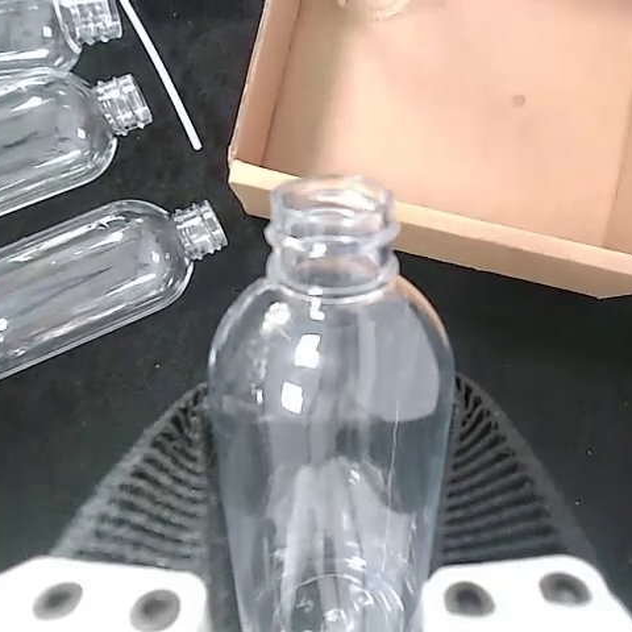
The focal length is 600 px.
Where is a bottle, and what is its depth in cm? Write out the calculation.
Pixel: (84, 277)
Edges: (48, 230), (94, 338)
Size in the image = √((94 - 48)² + (338 - 230)²) = 117 px
True size ≈ 4.2 cm
Depth = focal length × true size / size in the image = 600 × 4.2 / 117 = 21.5 cm
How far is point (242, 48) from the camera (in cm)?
24.8
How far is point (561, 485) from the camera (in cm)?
24.7
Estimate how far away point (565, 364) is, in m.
0.250
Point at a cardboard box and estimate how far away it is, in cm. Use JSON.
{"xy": [529, 131], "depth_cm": 25.2}
